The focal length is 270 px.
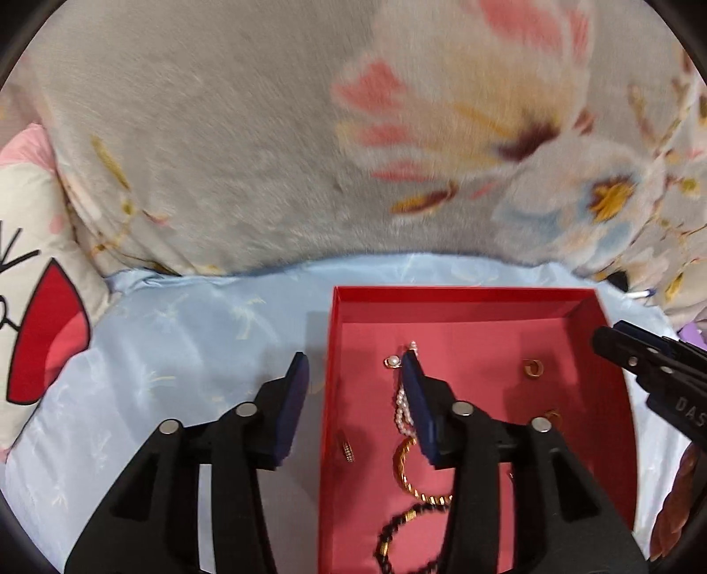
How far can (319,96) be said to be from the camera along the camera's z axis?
0.457 ft

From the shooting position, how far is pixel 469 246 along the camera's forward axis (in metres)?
0.252

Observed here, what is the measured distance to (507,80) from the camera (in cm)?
11.3

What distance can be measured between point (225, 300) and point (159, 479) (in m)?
0.226

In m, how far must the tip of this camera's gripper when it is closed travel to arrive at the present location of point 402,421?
0.082

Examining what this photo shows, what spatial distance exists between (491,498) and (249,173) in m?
0.230

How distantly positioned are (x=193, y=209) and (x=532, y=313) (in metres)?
0.325

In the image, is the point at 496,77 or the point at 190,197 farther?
the point at 190,197

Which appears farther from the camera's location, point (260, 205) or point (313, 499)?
point (260, 205)

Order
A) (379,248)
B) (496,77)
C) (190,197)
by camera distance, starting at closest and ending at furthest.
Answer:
(496,77) → (190,197) → (379,248)

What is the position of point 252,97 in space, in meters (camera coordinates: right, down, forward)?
(-0.066, -0.123, 0.137)

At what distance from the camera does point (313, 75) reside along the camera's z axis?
0.127 meters

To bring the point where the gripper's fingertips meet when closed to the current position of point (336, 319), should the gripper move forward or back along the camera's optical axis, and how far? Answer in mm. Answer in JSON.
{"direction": "forward", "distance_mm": 56}

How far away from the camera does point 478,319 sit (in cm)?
21.5

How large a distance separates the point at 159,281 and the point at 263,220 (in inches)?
6.89

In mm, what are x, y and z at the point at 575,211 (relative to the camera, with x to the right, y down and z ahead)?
(212, -72, 188)

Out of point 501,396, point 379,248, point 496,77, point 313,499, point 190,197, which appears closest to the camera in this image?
point 496,77

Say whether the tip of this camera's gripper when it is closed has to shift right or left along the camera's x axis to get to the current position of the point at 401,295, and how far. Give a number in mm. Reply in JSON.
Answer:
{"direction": "right", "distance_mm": 34}

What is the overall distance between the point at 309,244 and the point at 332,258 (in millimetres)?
30

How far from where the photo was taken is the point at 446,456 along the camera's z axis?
6.3 cm

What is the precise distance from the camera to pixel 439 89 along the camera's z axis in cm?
12.9

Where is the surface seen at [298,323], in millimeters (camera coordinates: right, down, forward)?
(-48, 32, 235)

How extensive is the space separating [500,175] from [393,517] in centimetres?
26.0

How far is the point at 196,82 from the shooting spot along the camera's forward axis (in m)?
0.120

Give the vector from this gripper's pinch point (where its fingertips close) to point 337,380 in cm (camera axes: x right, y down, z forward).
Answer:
(-1.1, 3.2, 5.3)

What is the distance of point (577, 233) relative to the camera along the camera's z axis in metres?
0.210
